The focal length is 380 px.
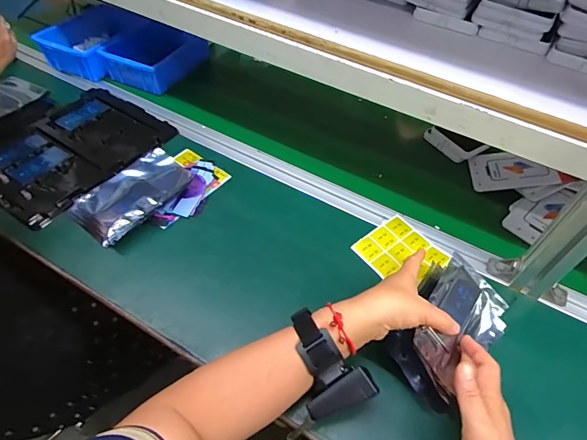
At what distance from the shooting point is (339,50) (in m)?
0.46

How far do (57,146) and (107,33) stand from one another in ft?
1.18

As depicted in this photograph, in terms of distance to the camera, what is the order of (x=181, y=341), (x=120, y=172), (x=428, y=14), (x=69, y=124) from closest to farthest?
(x=181, y=341)
(x=428, y=14)
(x=120, y=172)
(x=69, y=124)

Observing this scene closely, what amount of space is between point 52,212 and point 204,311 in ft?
0.91

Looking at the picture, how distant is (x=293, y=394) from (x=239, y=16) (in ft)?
1.52

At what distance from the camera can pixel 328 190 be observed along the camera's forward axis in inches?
24.57

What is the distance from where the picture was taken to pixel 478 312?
0.46 meters

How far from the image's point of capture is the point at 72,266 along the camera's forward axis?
523mm

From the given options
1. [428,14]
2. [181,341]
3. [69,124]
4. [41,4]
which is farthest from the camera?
[41,4]

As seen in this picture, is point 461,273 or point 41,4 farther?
point 41,4

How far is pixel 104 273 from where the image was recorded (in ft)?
1.70

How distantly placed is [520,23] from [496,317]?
0.36 m

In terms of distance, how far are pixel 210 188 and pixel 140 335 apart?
1.318 ft

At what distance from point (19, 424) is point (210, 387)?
0.61 m

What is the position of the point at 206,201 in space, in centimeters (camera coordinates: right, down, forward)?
(-13.4, -2.8, 59.2)

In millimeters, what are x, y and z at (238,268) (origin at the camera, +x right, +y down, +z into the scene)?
(-74, 66, 518)

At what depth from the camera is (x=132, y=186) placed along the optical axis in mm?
572

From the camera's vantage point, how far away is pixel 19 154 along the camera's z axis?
62.5cm

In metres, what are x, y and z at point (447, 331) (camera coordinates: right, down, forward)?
(0.168, 0.122, 0.410)

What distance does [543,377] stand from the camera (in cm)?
45.3

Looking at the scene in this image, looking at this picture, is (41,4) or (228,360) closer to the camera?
(228,360)

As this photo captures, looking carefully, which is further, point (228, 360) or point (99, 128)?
point (99, 128)

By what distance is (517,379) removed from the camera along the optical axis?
0.45m
